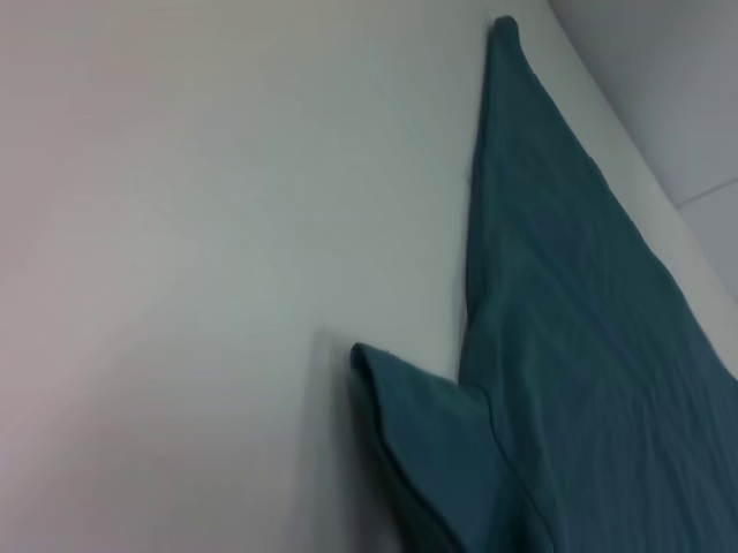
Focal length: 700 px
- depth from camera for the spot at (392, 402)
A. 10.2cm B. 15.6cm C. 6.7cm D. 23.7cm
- D. 23.7cm
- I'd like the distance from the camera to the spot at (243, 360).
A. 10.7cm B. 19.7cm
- B. 19.7cm
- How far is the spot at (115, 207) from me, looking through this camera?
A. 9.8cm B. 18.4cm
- B. 18.4cm
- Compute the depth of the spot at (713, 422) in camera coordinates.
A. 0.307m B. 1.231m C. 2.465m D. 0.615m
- D. 0.615m
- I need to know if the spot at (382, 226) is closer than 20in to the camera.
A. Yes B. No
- A. Yes
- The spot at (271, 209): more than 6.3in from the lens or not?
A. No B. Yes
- B. Yes
